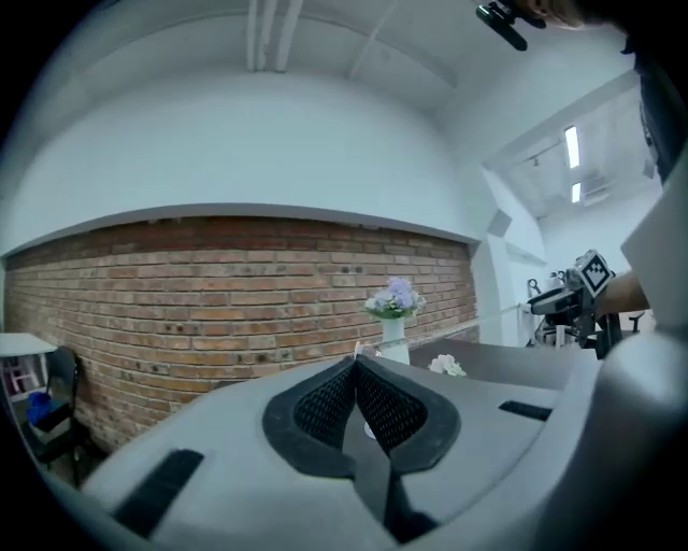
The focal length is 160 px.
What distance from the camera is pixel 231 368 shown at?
0.509 m

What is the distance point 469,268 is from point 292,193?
135.3 cm

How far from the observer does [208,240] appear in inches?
21.86

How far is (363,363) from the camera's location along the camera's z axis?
0.318 ft

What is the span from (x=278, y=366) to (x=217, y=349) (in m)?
0.256

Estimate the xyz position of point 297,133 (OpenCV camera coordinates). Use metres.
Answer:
(-0.254, -0.705, 0.636)

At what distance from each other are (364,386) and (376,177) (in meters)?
0.899

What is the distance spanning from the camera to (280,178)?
1.886ft

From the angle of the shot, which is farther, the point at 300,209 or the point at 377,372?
the point at 300,209

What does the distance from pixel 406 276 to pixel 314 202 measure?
24.22 inches

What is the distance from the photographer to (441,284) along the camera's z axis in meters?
0.981

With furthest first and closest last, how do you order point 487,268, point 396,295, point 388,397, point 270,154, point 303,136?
point 487,268 > point 303,136 > point 270,154 > point 396,295 > point 388,397

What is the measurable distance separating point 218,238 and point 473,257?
1.677m

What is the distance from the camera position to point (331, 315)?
0.696 metres

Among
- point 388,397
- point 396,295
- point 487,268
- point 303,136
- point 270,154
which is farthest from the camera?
point 487,268

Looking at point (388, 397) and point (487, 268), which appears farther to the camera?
point (487, 268)

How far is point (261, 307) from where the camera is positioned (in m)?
0.600

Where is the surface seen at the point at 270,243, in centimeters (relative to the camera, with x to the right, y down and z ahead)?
(-33.6, -13.8, 65.4)

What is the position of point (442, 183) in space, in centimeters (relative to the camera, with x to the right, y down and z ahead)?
(69.0, -67.8, 100.1)

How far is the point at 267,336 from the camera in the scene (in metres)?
0.586

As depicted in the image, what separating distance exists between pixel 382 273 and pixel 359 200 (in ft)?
1.236

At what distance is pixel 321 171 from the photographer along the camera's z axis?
649 mm
